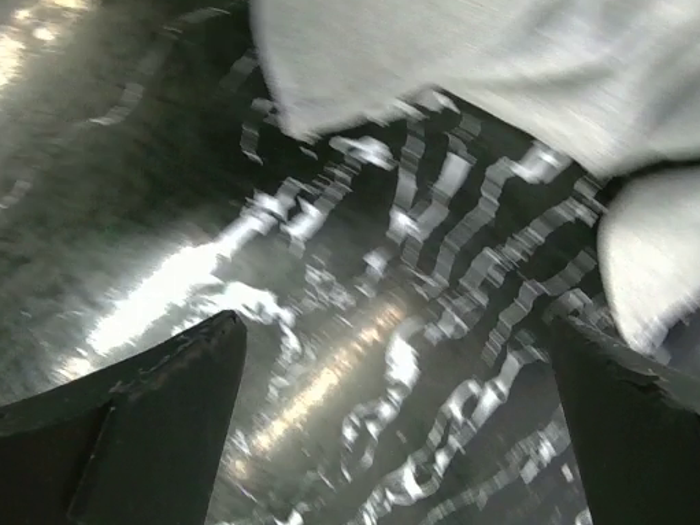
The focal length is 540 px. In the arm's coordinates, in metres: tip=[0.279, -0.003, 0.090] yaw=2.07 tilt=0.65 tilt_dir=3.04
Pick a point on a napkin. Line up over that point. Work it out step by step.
Napkin: at (584, 48)
Spot straight below the gripper: (323, 242)
Gap right in the picture ≈ 0.096 m
Gap up in the picture ≈ 0.076 m
Picture right, in the arm's axes = (cos(yaw), sin(yaw)) = (cos(2.07), sin(2.07)) = (-0.479, 0.878)
Picture up, in the arm's axes = (-sin(yaw), cos(yaw)) = (-0.878, -0.479)
Move = gap right * picture right + gap up * picture up = 0.096 * (-0.479, 0.878) + 0.076 * (-0.878, -0.479) = (-0.113, 0.048) m
Target = tip + move = (0.279, -0.003) + (-0.113, 0.048) = (0.166, 0.045) m
Distance to move = sqrt((-0.113)^2 + 0.048^2) = 0.123 m
Lined up before moving (within 0.02 m)? 0.123 >= 0.02, so no
